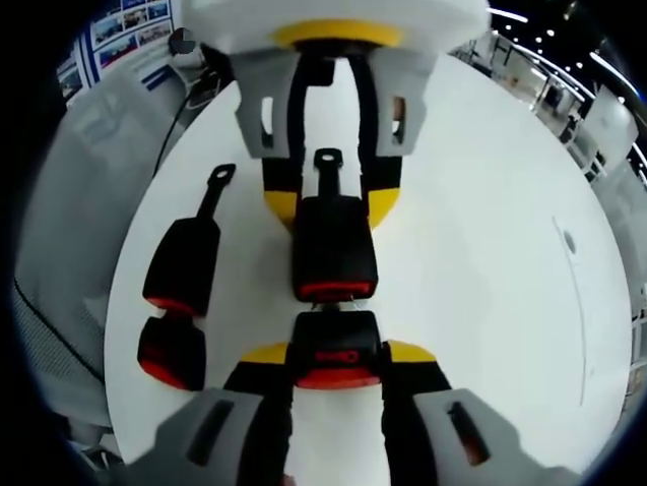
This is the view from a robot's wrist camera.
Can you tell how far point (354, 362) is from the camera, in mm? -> around 99 mm
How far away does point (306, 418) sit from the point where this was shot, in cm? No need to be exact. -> around 11 cm
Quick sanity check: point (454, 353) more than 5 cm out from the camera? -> yes
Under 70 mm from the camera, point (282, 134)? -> no
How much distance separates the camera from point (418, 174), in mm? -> around 204 mm
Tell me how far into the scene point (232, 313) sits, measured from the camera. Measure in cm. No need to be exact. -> around 14 cm
